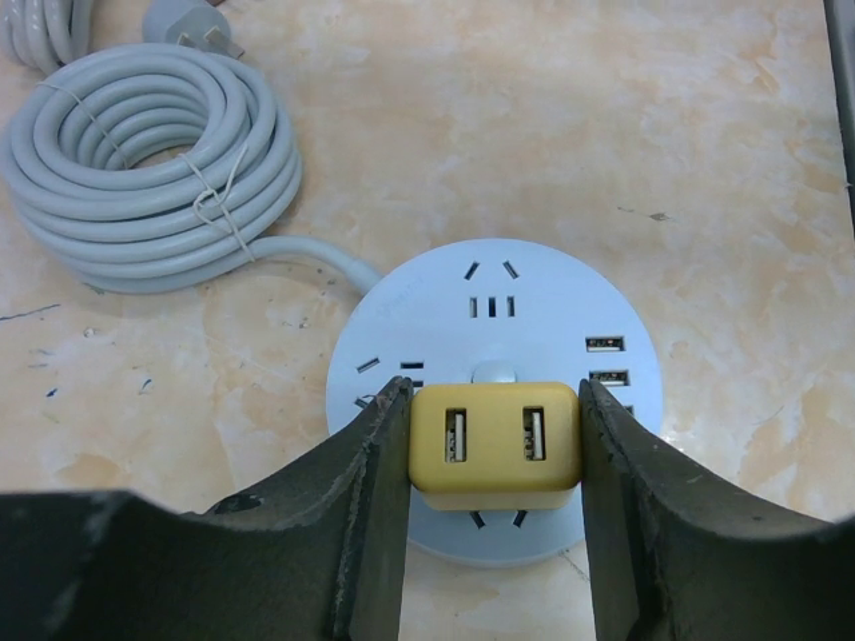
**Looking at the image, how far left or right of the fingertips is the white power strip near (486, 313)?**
Left by 0.4 centimetres.

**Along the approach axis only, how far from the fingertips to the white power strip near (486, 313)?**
4.6 centimetres.

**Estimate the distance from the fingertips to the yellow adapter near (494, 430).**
1.9 centimetres.

